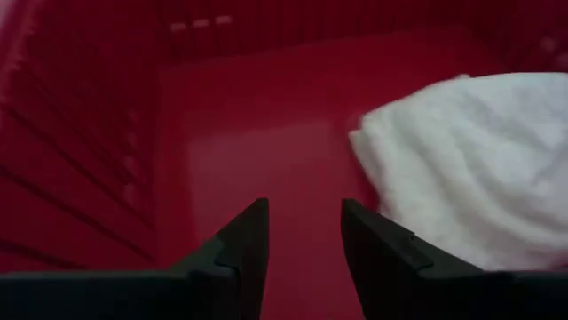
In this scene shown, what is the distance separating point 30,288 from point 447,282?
61 millimetres

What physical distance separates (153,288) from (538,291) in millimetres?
48

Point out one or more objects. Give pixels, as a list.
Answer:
- white cloth (470,169)

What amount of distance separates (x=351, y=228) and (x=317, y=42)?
0.24m

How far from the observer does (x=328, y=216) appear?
209 mm

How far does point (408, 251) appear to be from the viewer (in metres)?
0.07

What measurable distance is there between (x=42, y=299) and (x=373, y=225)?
0.07 metres

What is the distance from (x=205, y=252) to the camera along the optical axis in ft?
0.21

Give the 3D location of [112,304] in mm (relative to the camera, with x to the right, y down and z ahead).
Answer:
(-22, 18, 36)

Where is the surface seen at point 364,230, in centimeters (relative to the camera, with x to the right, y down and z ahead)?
(2.3, 2.0, 8.3)

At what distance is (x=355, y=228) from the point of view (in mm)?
89

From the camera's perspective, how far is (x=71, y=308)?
3.6 centimetres

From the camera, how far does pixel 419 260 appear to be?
0.204 feet

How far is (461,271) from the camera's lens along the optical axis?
5.8cm

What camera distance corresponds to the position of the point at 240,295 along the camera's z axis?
0.196ft
